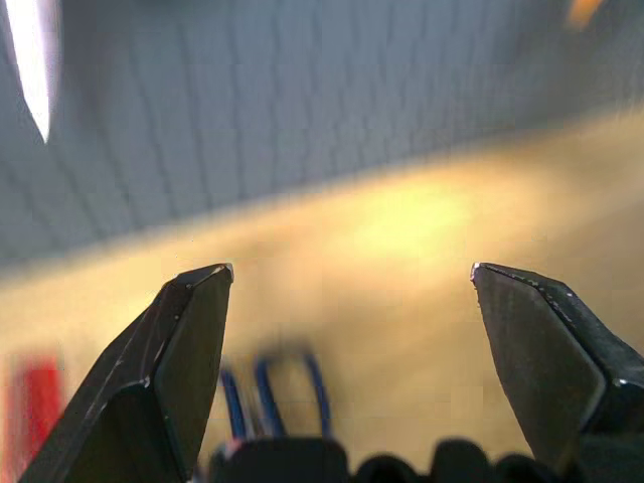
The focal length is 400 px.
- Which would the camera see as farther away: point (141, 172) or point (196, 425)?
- point (141, 172)
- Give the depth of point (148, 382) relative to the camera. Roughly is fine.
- approx. 6 cm
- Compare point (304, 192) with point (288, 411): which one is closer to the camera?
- point (288, 411)
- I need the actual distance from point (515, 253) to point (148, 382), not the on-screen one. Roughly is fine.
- approx. 29 cm
